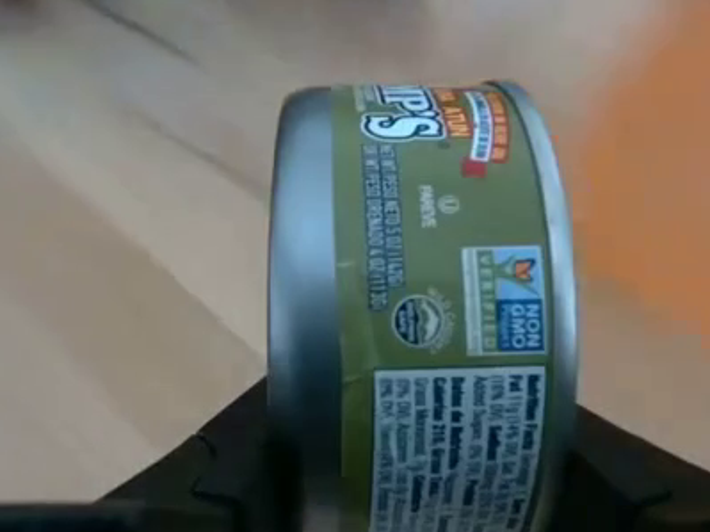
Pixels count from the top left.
Find the green-labelled tin can. Give the pixel, then the depth in cm.
x=411, y=322, 6.8cm

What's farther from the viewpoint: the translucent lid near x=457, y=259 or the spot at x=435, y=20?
There isn't a translucent lid in this view.

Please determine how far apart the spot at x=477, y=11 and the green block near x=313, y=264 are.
I'd need a view that shows the green block, and this one doesn't.

